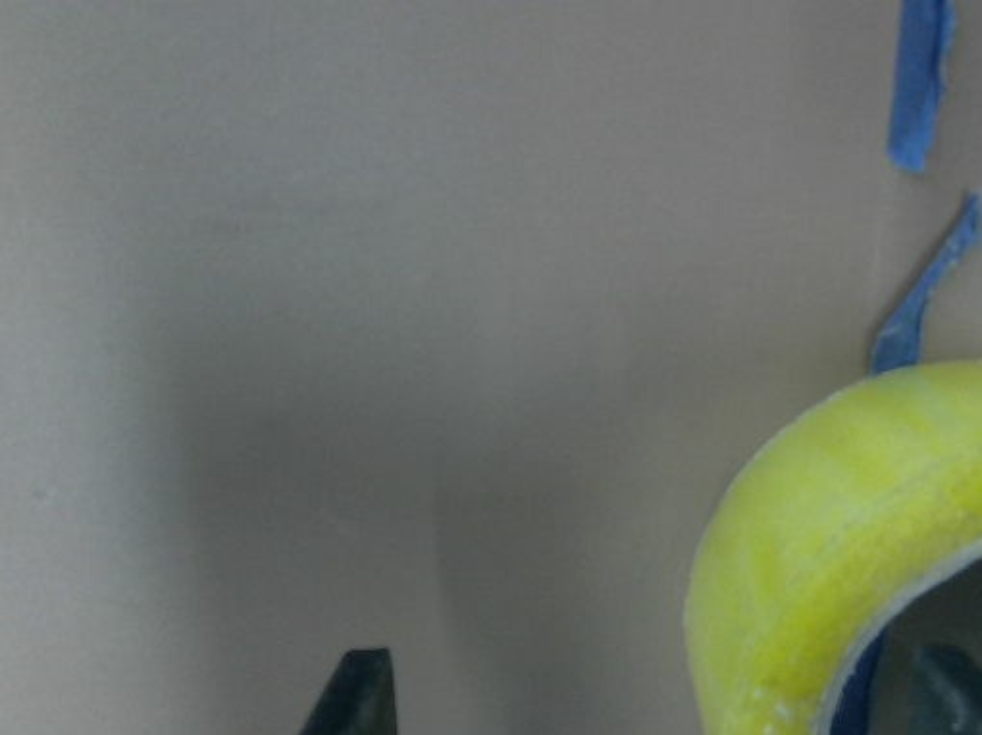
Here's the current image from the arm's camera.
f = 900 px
> Give me the fingertip distance to the tape @ <930, 470>.
(A) 20.1 cm
(B) 10.9 cm
(C) 5.9 cm
(D) 3.2 cm
C
